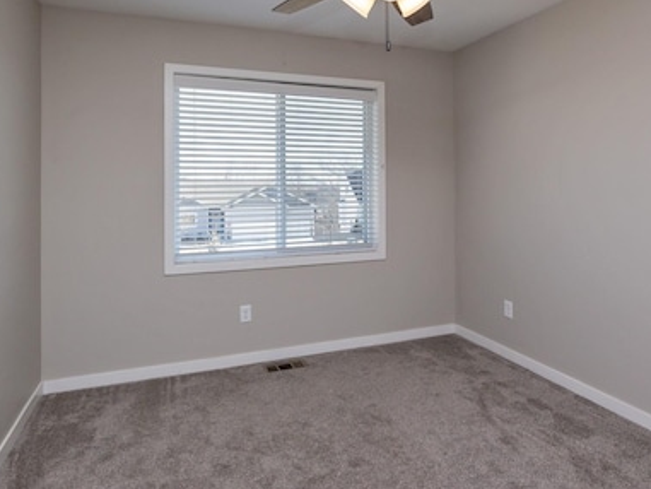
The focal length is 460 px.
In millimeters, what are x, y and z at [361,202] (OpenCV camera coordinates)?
(306, -356, 3831)

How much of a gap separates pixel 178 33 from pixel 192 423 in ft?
8.31

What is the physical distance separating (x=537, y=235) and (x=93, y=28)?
3.30 m

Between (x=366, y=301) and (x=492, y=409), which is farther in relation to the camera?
(x=366, y=301)

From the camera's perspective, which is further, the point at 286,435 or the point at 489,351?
the point at 489,351

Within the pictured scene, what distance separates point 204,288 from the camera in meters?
3.38

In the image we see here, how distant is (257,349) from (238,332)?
198 mm

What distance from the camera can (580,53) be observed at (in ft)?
9.00

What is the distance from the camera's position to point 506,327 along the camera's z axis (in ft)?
11.5

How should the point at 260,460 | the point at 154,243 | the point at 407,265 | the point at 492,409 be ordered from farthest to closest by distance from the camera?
the point at 407,265, the point at 154,243, the point at 492,409, the point at 260,460

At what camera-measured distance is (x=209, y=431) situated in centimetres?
256

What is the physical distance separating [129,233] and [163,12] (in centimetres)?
149

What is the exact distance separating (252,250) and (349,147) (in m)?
1.14

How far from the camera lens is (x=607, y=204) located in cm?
265

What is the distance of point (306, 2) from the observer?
6.41ft

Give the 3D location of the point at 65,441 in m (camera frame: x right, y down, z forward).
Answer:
(-1.33, 1.01, 2.48)

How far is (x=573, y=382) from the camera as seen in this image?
2.93 meters

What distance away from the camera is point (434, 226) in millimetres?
3984

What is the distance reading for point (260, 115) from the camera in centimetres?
345

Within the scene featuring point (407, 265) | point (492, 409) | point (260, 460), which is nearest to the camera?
point (260, 460)

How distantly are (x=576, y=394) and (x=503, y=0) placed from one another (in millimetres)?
2531

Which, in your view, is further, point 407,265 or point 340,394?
point 407,265

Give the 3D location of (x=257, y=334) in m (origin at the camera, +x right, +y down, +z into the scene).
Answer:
(-0.51, 0.67, 3.53)
